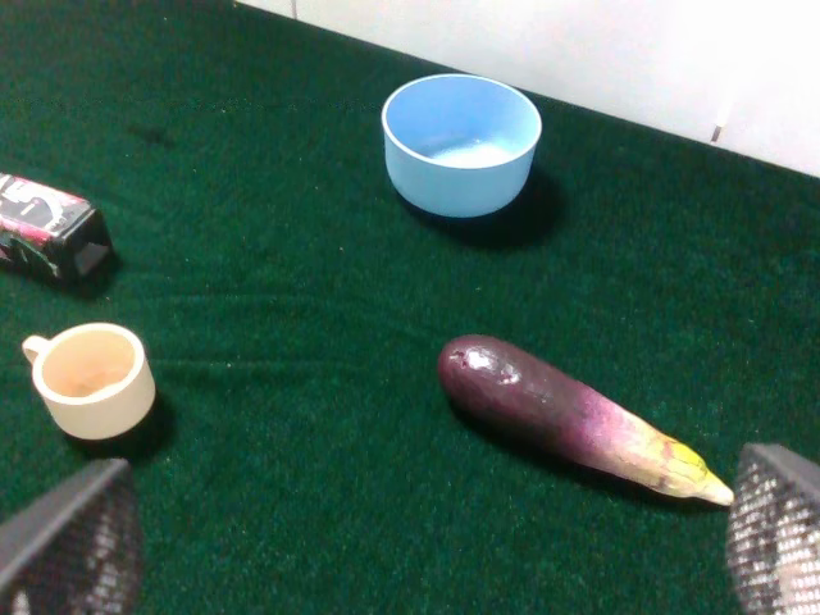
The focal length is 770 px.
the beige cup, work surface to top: 42 millimetres
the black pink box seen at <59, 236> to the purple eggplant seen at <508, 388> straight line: 290 millimetres
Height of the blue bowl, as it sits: 53 millimetres
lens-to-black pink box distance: 480 millimetres
